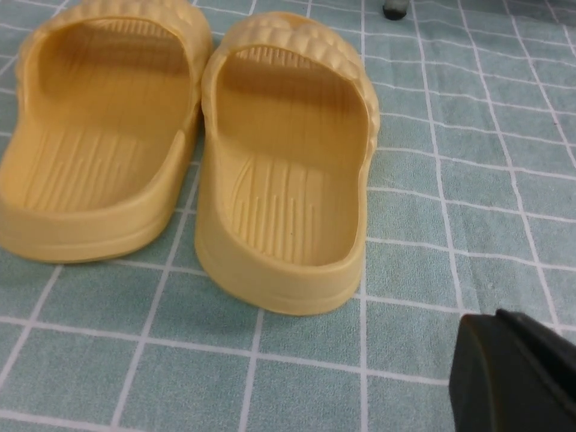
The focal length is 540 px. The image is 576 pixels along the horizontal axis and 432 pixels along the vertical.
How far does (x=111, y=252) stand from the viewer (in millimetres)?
240

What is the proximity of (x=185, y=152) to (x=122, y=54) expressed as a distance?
4.37 inches

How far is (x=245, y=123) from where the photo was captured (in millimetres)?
327

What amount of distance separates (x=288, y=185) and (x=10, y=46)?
0.778ft

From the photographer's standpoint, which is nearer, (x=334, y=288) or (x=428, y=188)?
(x=334, y=288)

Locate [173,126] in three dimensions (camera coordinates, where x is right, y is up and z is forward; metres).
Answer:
(-0.066, 0.051, 0.310)

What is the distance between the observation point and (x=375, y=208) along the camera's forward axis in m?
0.307

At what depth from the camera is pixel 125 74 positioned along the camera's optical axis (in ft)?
1.143

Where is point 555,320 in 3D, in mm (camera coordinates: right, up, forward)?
(130, -51, 266)

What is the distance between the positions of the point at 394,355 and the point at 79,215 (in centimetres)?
15.0

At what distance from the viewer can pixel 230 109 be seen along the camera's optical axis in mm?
332

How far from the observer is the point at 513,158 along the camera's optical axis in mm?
357

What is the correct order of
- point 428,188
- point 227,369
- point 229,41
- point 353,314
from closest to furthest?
1. point 227,369
2. point 353,314
3. point 229,41
4. point 428,188

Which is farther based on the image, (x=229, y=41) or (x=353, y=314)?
(x=229, y=41)

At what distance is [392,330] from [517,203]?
0.132m

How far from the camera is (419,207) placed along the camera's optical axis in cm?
31.1

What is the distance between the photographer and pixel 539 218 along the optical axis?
1.044 feet

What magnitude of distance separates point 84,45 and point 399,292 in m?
0.249

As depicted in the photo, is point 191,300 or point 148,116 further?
point 148,116

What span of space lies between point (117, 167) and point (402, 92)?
219mm

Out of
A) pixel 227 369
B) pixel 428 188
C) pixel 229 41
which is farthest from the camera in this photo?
pixel 428 188

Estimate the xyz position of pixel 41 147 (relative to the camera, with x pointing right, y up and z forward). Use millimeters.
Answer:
(-128, 36, 282)

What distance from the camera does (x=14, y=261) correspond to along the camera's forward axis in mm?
254
